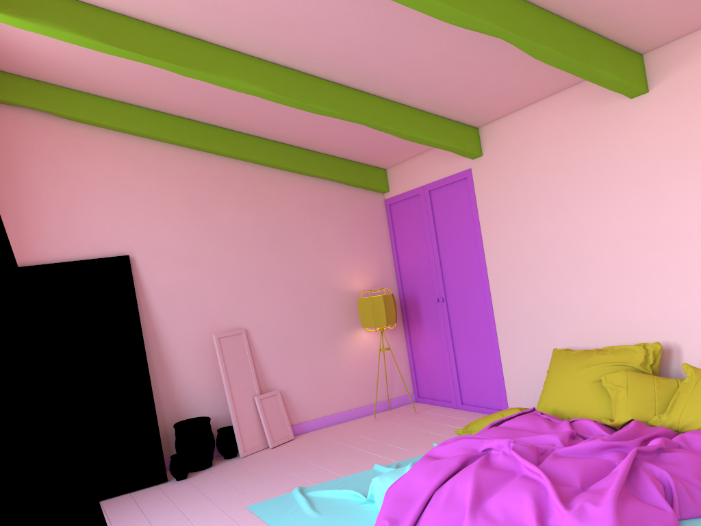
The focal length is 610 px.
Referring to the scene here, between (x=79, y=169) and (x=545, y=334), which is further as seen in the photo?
(x=79, y=169)

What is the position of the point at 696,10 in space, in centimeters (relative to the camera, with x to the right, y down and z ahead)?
(222, -166, 389)

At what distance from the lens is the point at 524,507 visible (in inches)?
120

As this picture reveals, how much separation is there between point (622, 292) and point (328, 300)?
3.37 meters

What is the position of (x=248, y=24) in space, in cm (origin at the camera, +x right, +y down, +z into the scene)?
(-76, -181, 449)

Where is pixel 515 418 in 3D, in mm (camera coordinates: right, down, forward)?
(1230, 1106, 4516)

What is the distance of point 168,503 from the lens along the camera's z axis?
5.06 m

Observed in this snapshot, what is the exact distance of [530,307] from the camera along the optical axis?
226 inches

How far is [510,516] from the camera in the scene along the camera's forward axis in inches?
121

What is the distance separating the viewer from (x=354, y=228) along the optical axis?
24.4 ft

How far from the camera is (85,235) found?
235 inches

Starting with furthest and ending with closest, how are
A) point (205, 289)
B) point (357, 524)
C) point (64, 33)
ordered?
point (205, 289) → point (64, 33) → point (357, 524)

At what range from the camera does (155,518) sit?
15.5 feet

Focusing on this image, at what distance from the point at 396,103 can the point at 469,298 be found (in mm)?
2231

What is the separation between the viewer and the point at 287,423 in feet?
21.7

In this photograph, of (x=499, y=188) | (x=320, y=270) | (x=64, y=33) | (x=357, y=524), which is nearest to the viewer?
(x=357, y=524)

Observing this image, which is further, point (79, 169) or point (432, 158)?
point (432, 158)

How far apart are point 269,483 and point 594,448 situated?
281 cm

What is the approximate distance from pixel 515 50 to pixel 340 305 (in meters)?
3.66

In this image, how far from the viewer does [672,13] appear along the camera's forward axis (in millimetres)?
3941

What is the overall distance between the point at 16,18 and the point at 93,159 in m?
2.02

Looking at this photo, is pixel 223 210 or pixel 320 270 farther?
pixel 320 270

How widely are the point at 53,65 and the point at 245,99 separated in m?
1.71
